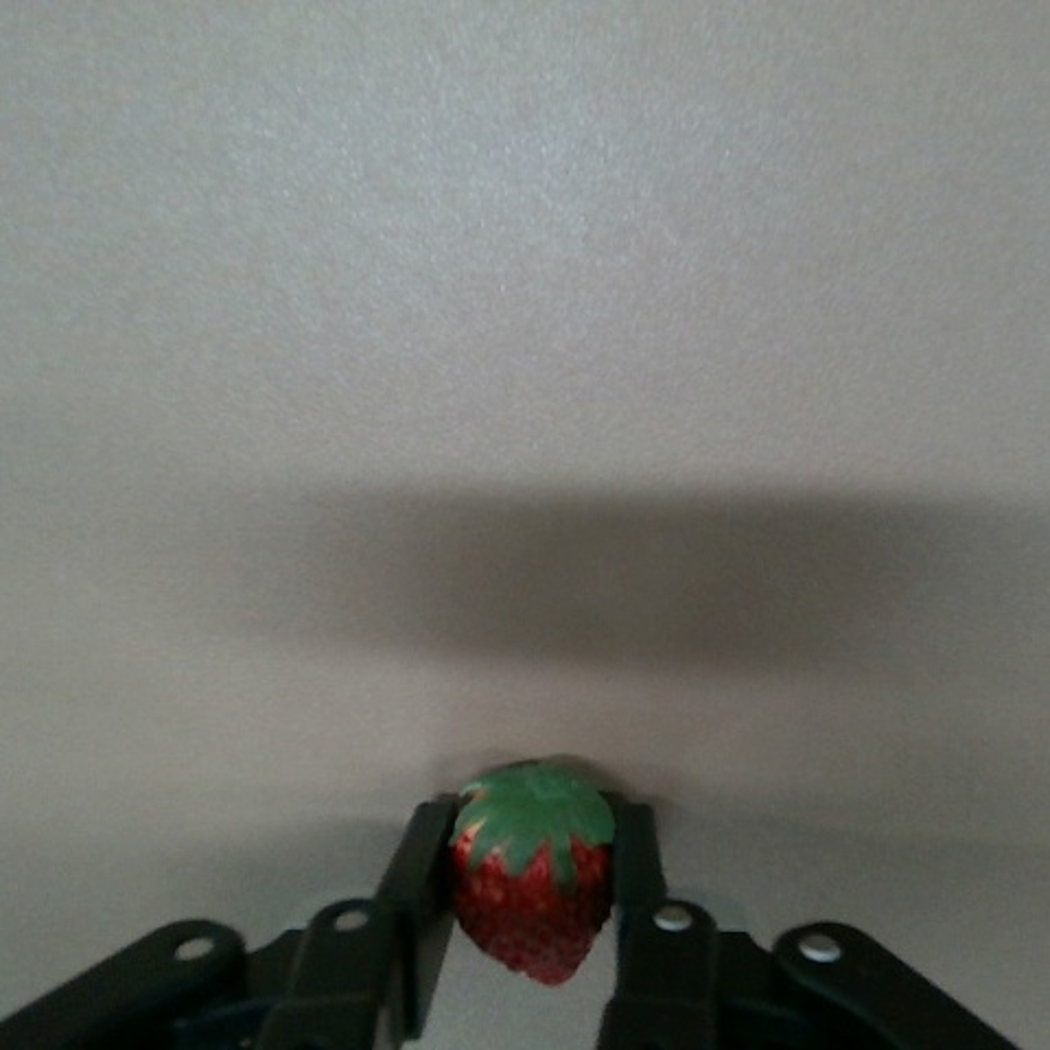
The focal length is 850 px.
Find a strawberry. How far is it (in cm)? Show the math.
Location: (530, 841)
Endpoints: (528, 973), (534, 763)
Size in pixels = √((534 - 528)² + (973 - 763)²) = 210 px
Real size ≈ 3.4 cm
Depth = focal length × real size / size in pixels = 850 × 3.4 / 210 = 13.8 cm
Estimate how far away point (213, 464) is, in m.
0.149
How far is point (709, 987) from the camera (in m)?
0.099
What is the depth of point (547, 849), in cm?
13.6
